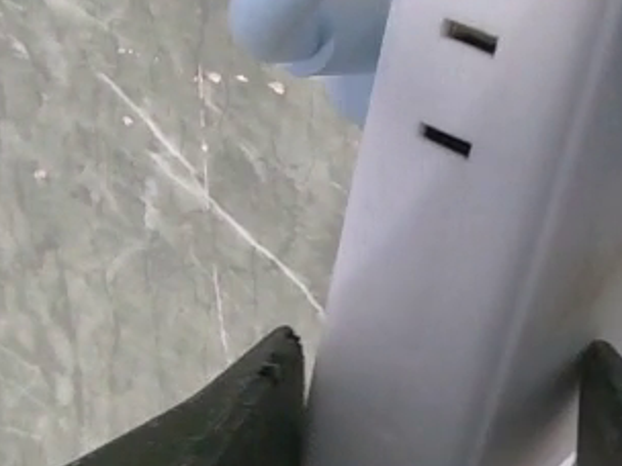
The spot at (x=297, y=172) vs the spot at (x=561, y=417), which is nearer the lens? Answer: The spot at (x=561, y=417)
I need to know which of the spot at (x=406, y=176) and the spot at (x=5, y=140) is farther from the camera. Answer: The spot at (x=5, y=140)
How far into the scene is the spot at (x=111, y=103), counting from the camera? Answer: 0.228 m
the depth at the spot at (x=334, y=364)? Answer: 0.123 m
Depth of the spot at (x=553, y=229) from the viewer? Answer: 0.105 m
Measure the spot at (x=111, y=103) to the spot at (x=553, y=229), straight line. Answer: 0.148 m
The spot at (x=297, y=172) and the spot at (x=334, y=364): distance? Answer: 0.094 m
